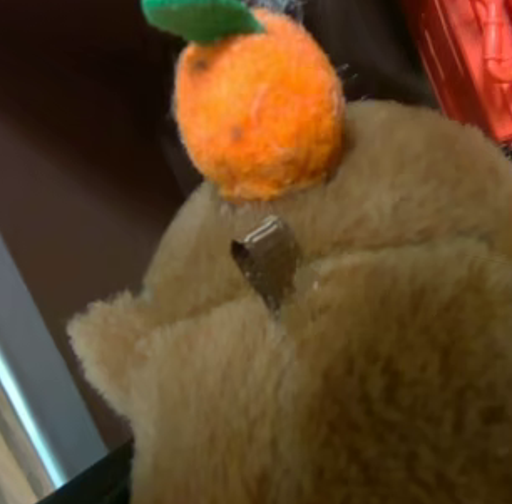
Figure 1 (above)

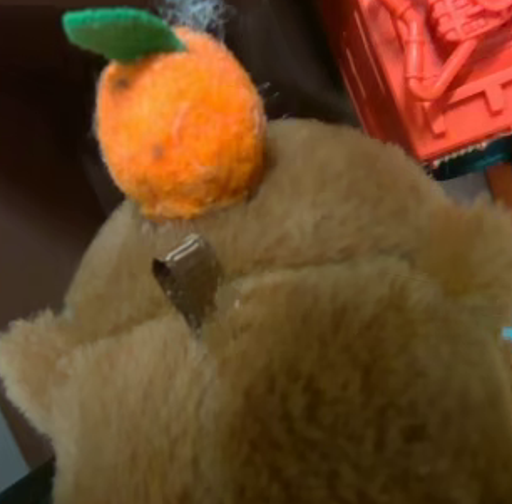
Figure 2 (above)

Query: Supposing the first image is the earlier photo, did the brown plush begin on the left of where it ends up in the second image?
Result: No.
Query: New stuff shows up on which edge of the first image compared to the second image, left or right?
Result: Left.
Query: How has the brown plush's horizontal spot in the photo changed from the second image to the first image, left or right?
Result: Right.
